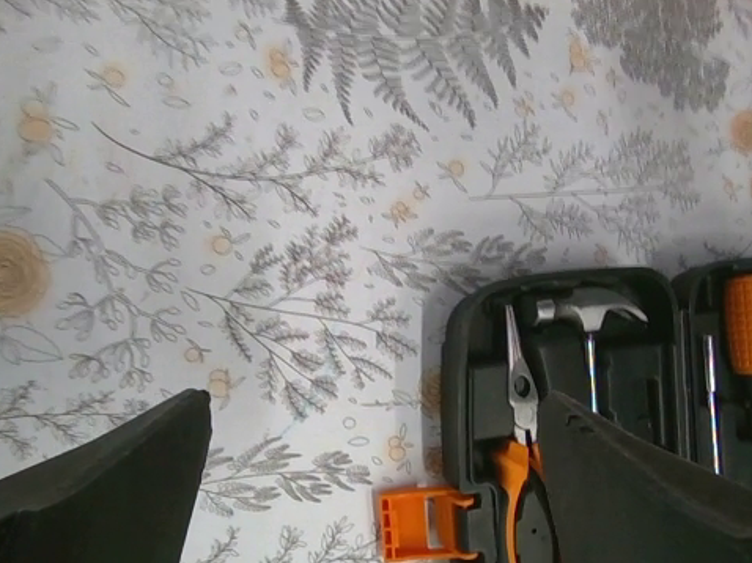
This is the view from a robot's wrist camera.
With the camera turned upside down around its lens axis, which side of the pliers @ (516, 458) would the screwdriver @ (748, 293) be on, right or left?
left
If this photo were flipped top-to-bottom, would the pliers @ (516, 458) appear to the left or right of the screwdriver @ (748, 293)?
left
